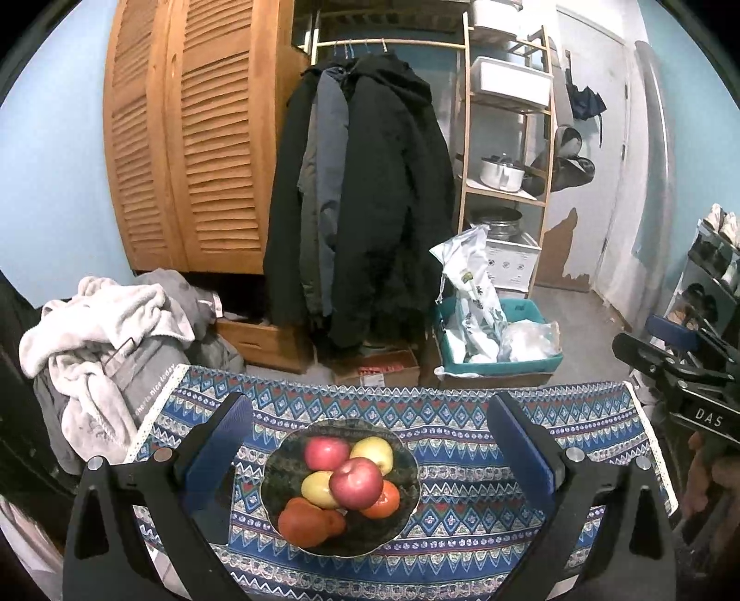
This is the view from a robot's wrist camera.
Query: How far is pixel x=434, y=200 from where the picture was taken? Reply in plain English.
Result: Looks like 645mm.
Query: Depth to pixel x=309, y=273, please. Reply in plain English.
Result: Approximately 686mm.
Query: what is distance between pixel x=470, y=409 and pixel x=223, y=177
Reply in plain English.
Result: It comes to 826mm.
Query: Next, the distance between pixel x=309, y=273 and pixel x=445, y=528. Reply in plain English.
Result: They're about 611mm apart.
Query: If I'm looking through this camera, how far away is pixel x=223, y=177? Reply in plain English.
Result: Depth: 643mm.
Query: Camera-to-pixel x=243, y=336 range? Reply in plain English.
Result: Estimated at 971mm.
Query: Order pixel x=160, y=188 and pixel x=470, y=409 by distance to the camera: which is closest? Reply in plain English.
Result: Should be pixel x=470, y=409.
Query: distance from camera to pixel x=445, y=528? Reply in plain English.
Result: That's 312mm.
